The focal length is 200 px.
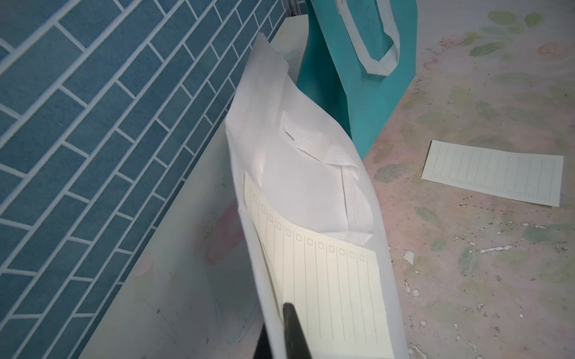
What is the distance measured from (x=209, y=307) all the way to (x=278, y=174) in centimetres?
28.5

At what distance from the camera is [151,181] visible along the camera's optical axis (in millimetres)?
431

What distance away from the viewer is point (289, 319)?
3.20 inches

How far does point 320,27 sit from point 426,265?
11.62 inches

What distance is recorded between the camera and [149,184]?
429 mm

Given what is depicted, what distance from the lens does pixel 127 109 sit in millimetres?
364

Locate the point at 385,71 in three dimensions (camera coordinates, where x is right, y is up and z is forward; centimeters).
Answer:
(15.5, 16.9, 29.8)

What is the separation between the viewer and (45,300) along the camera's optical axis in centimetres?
33.2

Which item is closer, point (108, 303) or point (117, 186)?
point (117, 186)

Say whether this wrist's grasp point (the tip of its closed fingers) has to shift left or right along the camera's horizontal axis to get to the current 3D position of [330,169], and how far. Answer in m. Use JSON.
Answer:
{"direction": "right", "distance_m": 0.051}

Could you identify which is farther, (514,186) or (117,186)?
(117,186)

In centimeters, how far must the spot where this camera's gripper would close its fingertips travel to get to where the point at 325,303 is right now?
4.5

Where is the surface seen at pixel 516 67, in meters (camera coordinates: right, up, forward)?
(0.389, 0.195, 0.333)

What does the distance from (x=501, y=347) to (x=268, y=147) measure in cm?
31.5

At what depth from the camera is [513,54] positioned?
1.130 ft

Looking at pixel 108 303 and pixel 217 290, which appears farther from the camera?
pixel 108 303

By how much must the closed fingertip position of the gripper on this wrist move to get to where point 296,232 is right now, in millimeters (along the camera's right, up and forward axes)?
(11, 24, 48)

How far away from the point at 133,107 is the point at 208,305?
36.1 cm

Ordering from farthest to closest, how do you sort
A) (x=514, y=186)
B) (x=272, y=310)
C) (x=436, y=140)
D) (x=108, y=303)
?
(x=108, y=303), (x=436, y=140), (x=514, y=186), (x=272, y=310)

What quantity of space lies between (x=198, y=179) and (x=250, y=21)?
440 mm

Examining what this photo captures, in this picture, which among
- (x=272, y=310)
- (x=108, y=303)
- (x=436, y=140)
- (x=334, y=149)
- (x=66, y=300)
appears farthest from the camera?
(x=108, y=303)

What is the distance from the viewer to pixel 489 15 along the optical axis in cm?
39.3

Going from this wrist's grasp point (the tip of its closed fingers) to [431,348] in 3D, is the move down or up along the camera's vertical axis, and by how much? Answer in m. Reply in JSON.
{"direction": "down", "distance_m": 0.117}

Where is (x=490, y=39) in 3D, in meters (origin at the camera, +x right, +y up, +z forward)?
(0.385, 0.264, 0.370)

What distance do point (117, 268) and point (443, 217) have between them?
588 mm

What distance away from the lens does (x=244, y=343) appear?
0.299m

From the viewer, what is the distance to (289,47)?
58.3 centimetres
